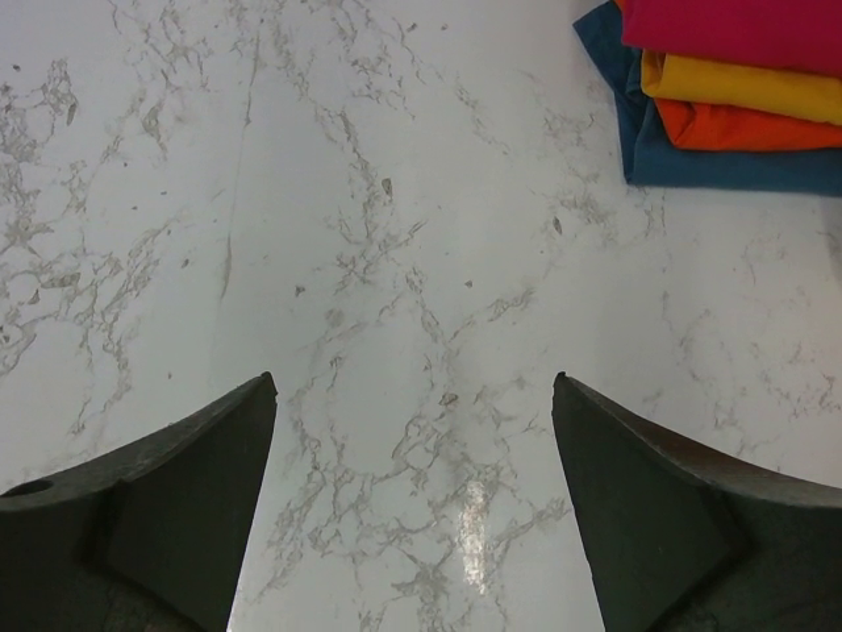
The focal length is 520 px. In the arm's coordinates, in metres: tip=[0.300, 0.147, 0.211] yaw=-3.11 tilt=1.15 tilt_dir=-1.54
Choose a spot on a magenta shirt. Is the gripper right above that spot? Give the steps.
Magenta shirt: at (770, 33)
Spot straight below the gripper: (414, 433)
Gap right in the picture ≈ 0.219 m
Gap up in the picture ≈ 0.229 m
Picture right, in the arm's axes = (cos(yaw), sin(yaw)) = (cos(-3.11), sin(-3.11)) = (-1.000, -0.032)
Picture up, in the arm's axes = (-sin(yaw), cos(yaw)) = (0.032, -1.000)
Move = gap right × picture right + gap up × picture up = 0.219 × (-1.000, -0.032) + 0.229 × (0.032, -1.000) = (-0.212, -0.236) m
New position = tip + move = (0.300, 0.147) + (-0.212, -0.236) = (0.088, -0.089) m
Length of the move = √((-0.212)² + (-0.236)²) = 0.317 m
Lined up (within 0.02 m)? 0.317 ≥ 0.02, so no
